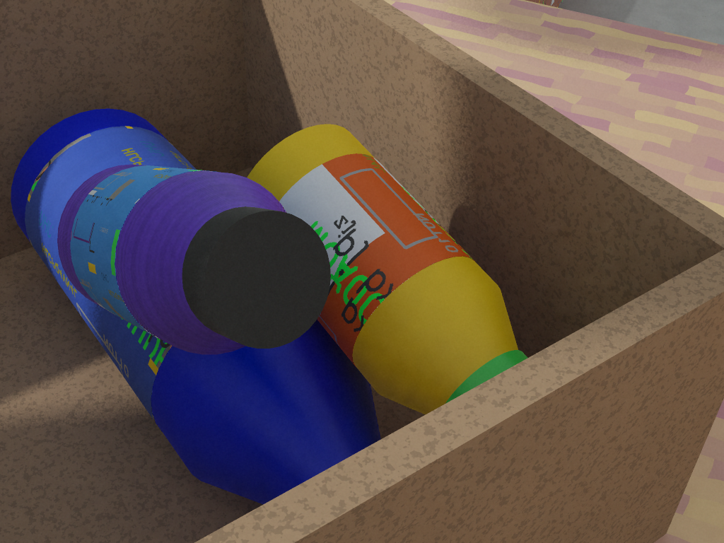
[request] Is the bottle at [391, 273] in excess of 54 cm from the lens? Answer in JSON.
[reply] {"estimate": false}
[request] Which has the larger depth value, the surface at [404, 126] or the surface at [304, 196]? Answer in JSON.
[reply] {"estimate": "surface at [404, 126]"}
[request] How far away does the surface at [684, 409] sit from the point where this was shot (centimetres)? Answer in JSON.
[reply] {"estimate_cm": 25.4}
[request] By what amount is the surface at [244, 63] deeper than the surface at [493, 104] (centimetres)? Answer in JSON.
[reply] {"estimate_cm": 13.1}
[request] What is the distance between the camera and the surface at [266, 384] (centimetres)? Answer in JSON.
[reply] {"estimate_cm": 27.2}
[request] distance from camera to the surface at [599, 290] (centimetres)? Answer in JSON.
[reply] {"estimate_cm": 28.0}
